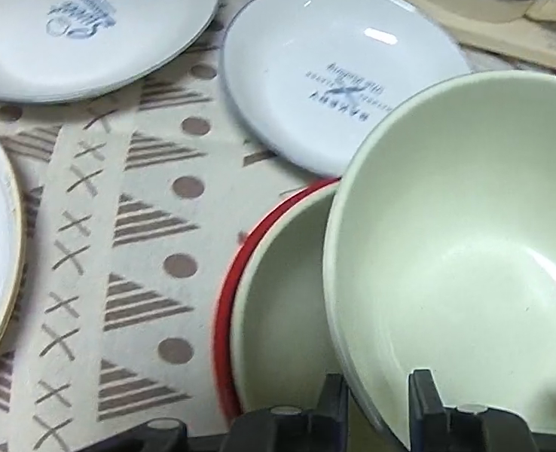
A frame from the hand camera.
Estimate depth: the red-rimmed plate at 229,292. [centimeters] Looks like 20.7 centimeters.
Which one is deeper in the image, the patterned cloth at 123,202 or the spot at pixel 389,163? Farther: the patterned cloth at 123,202
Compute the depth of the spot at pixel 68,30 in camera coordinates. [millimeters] It's about 346 millimeters away.
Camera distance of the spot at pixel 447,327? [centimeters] Somewhere near 19.0 centimeters.
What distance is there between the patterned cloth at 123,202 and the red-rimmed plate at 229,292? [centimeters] roughly 11.9 centimeters
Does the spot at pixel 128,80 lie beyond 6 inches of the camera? yes
